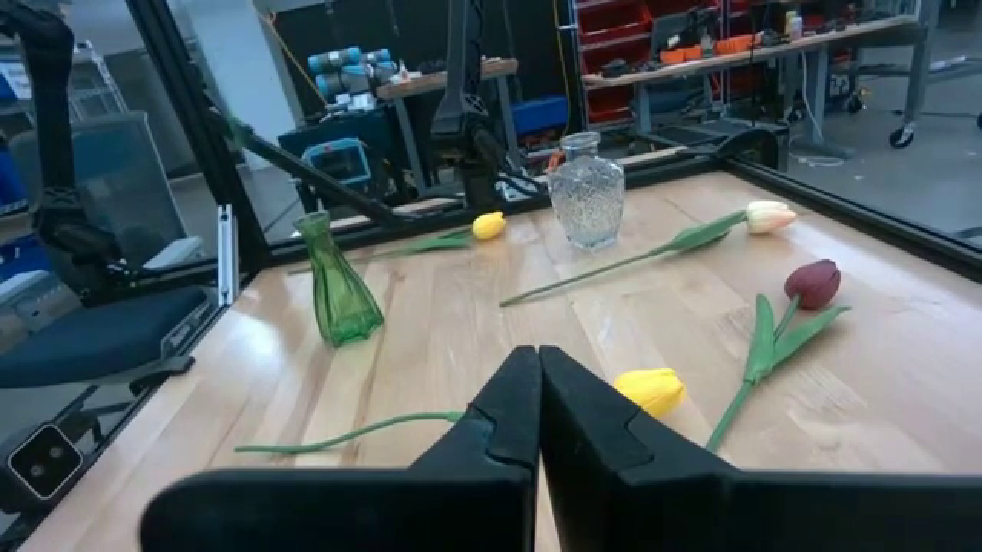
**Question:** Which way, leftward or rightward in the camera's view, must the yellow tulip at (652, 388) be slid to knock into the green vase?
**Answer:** Leftward

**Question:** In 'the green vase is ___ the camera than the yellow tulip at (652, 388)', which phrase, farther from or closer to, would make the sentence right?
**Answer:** Farther from

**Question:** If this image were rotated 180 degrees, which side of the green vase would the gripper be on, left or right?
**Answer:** Left

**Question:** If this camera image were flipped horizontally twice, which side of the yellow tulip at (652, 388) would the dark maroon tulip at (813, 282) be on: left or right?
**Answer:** Right

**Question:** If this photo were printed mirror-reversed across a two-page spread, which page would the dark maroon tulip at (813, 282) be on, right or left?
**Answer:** Left

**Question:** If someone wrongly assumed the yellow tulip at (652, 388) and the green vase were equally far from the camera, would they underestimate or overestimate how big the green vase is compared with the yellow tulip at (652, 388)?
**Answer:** Underestimate

